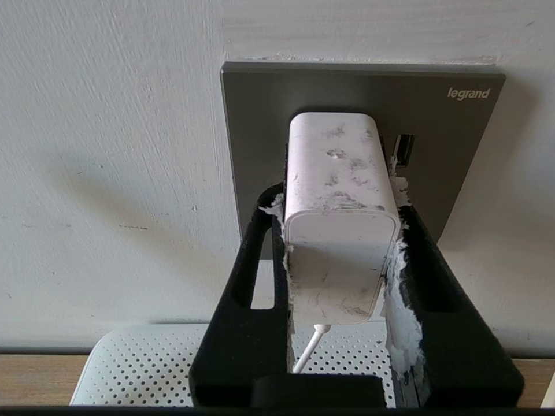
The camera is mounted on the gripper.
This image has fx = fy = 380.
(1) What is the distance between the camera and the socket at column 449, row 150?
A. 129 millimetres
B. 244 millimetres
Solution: A
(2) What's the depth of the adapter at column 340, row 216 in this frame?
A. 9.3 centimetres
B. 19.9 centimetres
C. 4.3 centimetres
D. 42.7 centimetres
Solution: A
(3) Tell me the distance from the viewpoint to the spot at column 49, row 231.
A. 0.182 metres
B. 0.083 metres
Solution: A
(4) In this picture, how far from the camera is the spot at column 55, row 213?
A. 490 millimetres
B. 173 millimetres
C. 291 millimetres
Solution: B
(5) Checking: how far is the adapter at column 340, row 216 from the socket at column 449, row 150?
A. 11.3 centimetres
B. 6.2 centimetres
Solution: B
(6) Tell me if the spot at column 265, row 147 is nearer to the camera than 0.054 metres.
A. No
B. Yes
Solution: A
